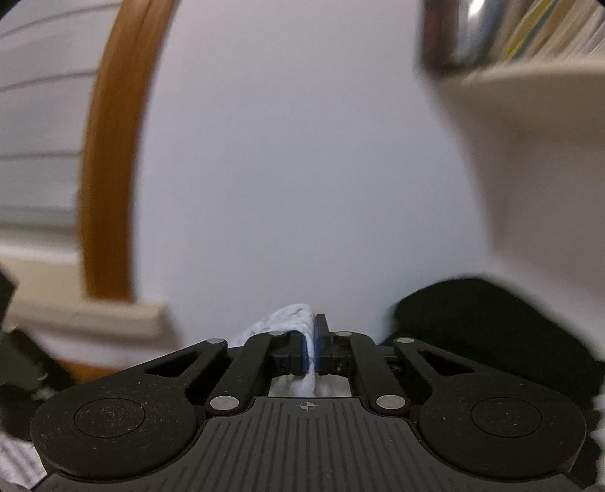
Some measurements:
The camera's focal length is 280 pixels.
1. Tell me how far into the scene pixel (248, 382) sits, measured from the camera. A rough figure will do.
3 in, roughly.
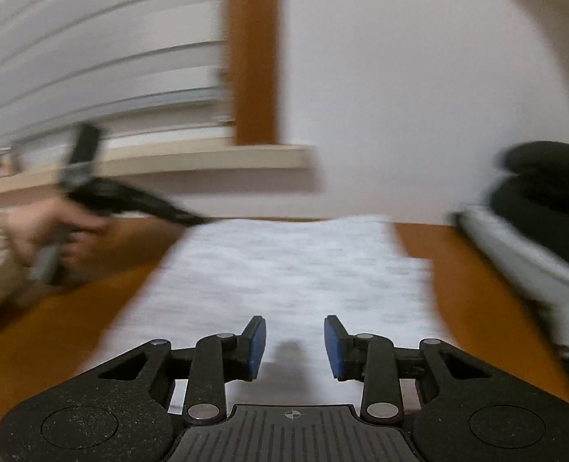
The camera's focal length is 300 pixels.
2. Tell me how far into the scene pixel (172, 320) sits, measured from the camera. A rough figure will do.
10 in, roughly.
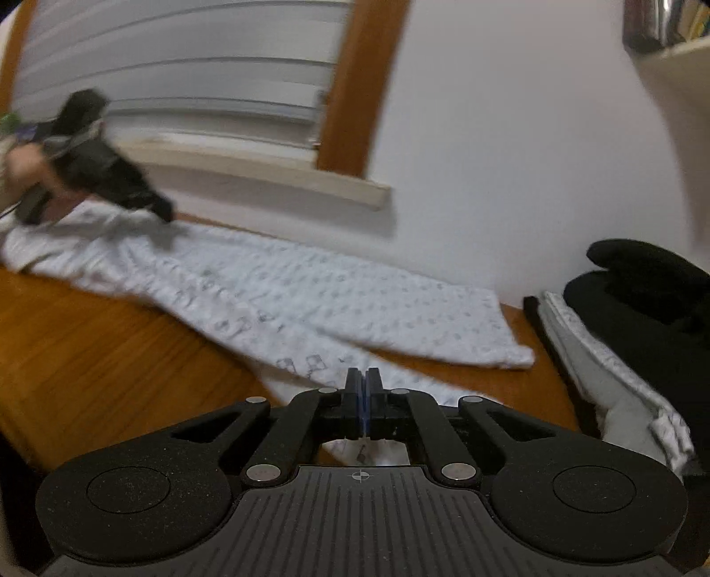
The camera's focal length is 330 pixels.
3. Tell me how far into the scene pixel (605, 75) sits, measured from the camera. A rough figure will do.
12 in, roughly.
